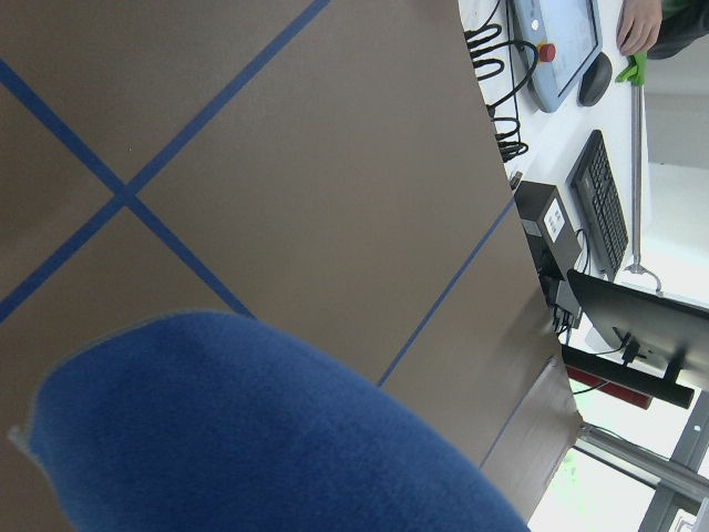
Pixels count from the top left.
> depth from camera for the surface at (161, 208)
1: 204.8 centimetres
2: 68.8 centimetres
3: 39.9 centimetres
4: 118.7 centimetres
3: 39.9 centimetres
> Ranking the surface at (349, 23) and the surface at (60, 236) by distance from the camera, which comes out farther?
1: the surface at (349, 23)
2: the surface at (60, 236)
1: the surface at (349, 23)
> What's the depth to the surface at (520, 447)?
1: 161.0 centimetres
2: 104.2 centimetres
2: 104.2 centimetres
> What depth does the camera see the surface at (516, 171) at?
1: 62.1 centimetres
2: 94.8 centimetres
2: 94.8 centimetres
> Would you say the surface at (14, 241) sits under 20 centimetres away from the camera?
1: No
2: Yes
1: No
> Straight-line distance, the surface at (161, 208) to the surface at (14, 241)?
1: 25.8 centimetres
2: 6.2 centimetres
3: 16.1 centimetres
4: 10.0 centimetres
4: 10.0 centimetres
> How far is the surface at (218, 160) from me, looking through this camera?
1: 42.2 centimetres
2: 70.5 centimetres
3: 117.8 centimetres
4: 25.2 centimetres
1: 42.2 centimetres
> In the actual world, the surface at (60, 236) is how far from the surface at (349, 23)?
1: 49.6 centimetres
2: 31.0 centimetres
2: 31.0 centimetres
